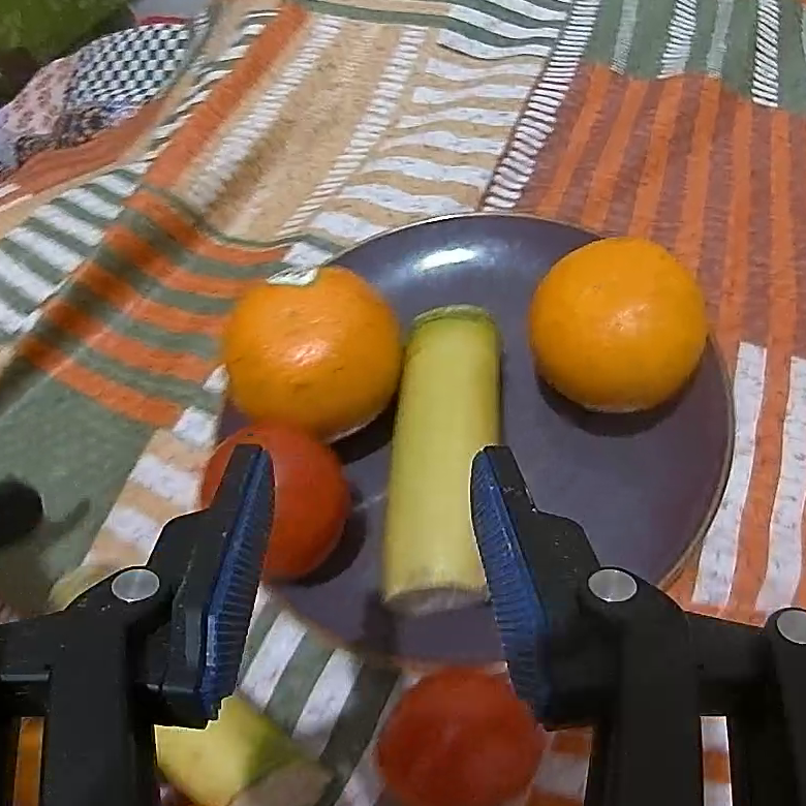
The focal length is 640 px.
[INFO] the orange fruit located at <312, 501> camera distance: 0.19 m
